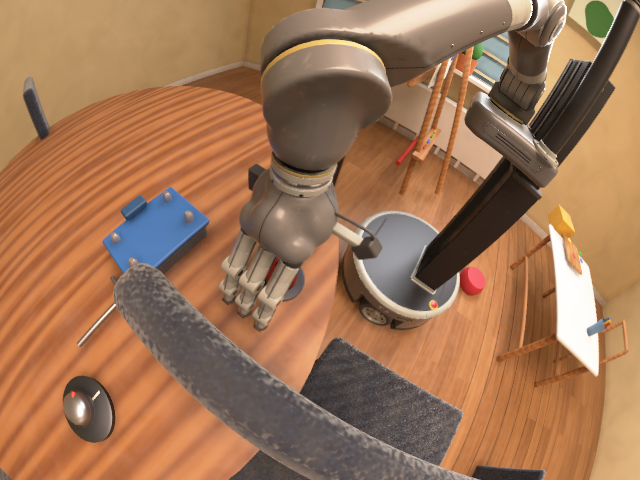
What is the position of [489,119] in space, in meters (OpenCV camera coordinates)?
(0.401, -0.285, 0.454)

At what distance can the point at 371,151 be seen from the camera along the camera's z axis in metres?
2.056

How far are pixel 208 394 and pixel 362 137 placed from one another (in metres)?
2.336

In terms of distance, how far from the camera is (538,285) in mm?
1622

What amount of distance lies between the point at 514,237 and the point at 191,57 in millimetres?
3925

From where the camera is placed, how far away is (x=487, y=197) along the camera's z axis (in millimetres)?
679

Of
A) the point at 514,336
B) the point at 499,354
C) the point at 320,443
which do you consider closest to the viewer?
the point at 320,443

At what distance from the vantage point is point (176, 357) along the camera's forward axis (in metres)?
0.129

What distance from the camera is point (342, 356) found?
0.585 metres

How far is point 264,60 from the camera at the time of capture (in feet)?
0.438

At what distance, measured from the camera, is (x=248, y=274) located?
0.927 feet

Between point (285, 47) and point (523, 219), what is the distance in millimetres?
2961

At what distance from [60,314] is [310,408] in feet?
1.585

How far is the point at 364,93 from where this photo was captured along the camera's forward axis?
0.133 meters

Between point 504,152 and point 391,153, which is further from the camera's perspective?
point 391,153

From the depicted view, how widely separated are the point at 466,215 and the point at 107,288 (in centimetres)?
104.5

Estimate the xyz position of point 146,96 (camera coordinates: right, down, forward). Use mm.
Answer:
(-661, -547, 690)

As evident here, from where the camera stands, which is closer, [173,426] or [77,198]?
[173,426]

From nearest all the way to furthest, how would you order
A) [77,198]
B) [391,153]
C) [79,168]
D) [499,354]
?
1. [77,198]
2. [79,168]
3. [499,354]
4. [391,153]

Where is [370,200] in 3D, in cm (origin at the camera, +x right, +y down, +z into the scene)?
(34.6, -27.1, 169.1)

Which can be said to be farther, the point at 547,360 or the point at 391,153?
the point at 391,153

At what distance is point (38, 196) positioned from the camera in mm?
367

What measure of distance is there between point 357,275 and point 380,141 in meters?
1.612
